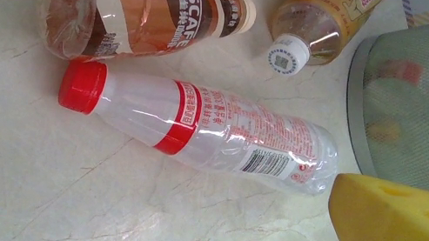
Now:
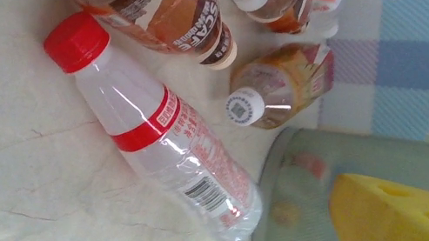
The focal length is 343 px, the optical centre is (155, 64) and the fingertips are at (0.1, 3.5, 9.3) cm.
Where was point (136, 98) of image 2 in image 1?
[155, 109]
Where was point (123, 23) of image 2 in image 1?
[106, 57]
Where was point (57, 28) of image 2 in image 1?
[62, 79]
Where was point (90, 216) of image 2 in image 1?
[167, 213]
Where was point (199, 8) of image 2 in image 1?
[174, 8]
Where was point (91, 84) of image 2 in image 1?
[112, 113]
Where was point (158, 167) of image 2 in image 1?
[206, 157]
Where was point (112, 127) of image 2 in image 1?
[149, 139]
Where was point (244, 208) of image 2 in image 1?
[313, 160]
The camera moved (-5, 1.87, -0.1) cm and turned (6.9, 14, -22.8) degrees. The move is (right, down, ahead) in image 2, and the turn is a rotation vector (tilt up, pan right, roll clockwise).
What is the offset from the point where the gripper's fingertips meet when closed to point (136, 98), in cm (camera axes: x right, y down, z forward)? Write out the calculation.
Match in image 1: (155, 109)
Lens distortion: small
Without the rotation = (155, 109) rotated by (-6.9, -14, 22.8) degrees = (43, 133)
Shift in x = 43 - 136 = -93 px
Pixels from centre = 43 - 155 = -112 px
Depth = (focal length * move right - pixels from centre * move ahead) / shift = (343 * (-5) - (-112) * (-0.1)) / (-93) = (-1715 - 11.2) / (-93) = -1726.2 / (-93) = 18.6 cm
Right of the camera = (x - centre x) * depth / focal length = (136 - 155) * 18.6 / 343 = -1.0 cm
Down from the camera = (y - centre y) * depth / focal length = (98 - 64) * 18.6 / 343 = 1.8 cm
Offset = (right, down, depth) - fingertips = (-1.0, 1.8, 18.6) - (0.1, 3.5, 9.3) = (-1.1, -1.7, 9.3) cm
Between the fingers? no
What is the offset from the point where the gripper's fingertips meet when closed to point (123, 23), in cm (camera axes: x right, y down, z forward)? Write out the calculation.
Match in image 1: (106, 57)
Lens distortion: small
Without the rotation = (106, 57) rotated by (-6.9, -14, 22.8) degrees = (16, 61)
Shift in x = 16 - 123 = -107 px
Pixels from centre = 16 - 155 = -139 px
Depth = (focal length * move right - pixels from centre * move ahead) / shift = (343 * (-5) - (-139) * (-0.1)) / (-107) = (-1715 - 13.9) / (-107) = -1728.9 / (-107) = 16.2 cm
Right of the camera = (x - centre x) * depth / focal length = (123 - 155) * 16.2 / 343 = -1.5 cm
Down from the camera = (y - centre y) * depth / focal length = (23 - 64) * 16.2 / 343 = -1.9 cm
Offset = (right, down, depth) - fingertips = (-1.5, -1.9, 16.2) - (0.1, 3.5, 9.3) = (-1.6, -5.4, 6.9) cm
Between the fingers? no
